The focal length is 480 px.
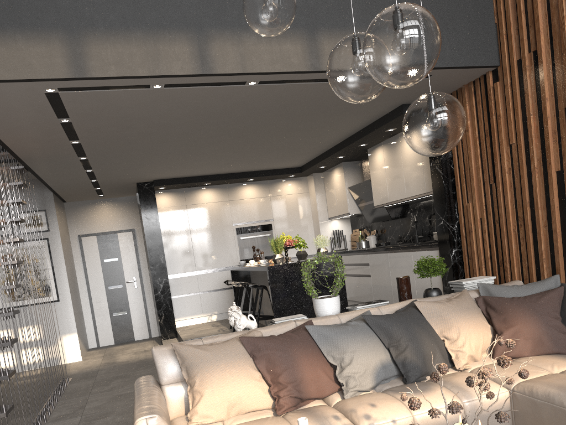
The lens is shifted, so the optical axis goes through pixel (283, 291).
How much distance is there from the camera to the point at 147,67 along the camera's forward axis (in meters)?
3.38

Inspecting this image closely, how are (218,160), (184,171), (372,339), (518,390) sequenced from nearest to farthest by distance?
(518,390) → (372,339) → (218,160) → (184,171)

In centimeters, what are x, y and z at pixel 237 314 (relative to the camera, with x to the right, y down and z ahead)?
(-34, 17, 356)

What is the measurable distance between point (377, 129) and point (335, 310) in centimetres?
290

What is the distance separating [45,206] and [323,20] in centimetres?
544

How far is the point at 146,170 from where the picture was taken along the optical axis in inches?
265

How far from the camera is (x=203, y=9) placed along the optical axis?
347 centimetres

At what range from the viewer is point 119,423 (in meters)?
4.27

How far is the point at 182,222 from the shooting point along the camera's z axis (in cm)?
813

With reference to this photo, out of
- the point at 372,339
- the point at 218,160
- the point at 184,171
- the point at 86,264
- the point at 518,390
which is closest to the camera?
the point at 518,390

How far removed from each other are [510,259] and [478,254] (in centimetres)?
40

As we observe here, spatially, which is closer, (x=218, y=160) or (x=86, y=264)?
(x=218, y=160)

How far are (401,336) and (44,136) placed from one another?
369 centimetres

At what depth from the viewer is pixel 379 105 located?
196 inches

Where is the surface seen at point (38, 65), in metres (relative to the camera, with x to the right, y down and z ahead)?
(-1.61, -1.49, 3.18)

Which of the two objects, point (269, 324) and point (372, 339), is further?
point (269, 324)

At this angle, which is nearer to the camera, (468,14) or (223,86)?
(223,86)

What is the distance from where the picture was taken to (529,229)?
4.18 meters

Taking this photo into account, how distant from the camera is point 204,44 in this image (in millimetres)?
3486

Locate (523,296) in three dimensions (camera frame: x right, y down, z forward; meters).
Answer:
(1.71, 0.04, 3.45)

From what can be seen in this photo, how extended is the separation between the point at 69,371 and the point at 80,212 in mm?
3120

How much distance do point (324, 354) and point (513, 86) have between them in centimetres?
291

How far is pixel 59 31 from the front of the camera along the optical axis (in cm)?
321
